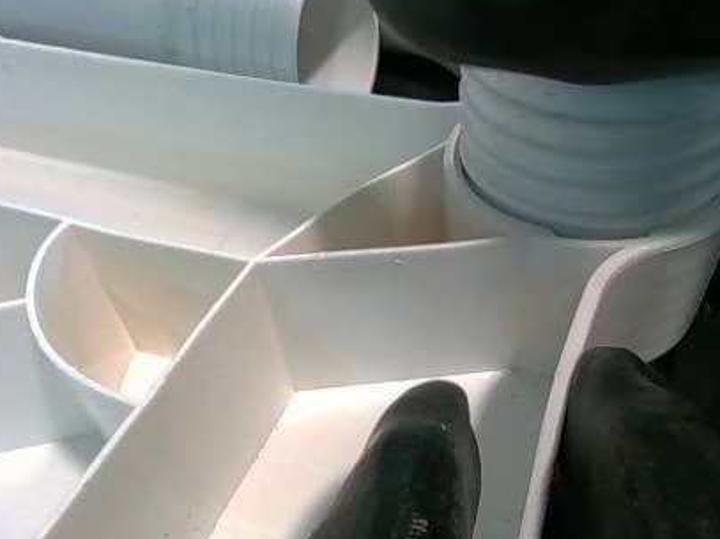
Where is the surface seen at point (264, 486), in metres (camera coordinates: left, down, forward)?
(0.016, 0.037, 0.124)

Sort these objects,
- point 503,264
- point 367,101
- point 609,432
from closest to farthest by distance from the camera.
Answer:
point 609,432 → point 503,264 → point 367,101

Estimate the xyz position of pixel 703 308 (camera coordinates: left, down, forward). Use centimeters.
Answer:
(-6.2, 0.7, 12.3)

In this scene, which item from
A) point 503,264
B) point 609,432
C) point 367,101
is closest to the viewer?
point 609,432

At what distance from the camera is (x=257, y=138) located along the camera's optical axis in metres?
0.18

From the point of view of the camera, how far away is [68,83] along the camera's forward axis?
0.18 m

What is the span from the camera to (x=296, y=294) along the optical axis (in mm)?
127

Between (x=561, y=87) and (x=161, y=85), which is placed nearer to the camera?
(x=561, y=87)

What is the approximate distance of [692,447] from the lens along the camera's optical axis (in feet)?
0.21

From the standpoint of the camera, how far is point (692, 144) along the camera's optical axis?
9.2 centimetres

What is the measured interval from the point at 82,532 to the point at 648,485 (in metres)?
0.07

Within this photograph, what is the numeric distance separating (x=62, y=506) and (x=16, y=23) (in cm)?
15.2

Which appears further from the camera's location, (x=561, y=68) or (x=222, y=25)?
(x=222, y=25)

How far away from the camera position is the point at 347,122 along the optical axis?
0.17 meters

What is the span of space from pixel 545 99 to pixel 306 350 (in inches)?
2.53

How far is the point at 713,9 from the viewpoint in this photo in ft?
0.24

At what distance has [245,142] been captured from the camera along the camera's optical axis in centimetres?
18.1

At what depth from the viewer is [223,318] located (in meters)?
0.12

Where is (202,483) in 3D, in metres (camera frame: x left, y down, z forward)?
(0.025, 0.034, 0.116)

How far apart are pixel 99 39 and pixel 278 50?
5.1cm

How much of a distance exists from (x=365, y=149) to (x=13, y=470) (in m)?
0.10

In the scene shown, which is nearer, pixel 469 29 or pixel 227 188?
pixel 469 29

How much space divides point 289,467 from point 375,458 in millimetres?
54
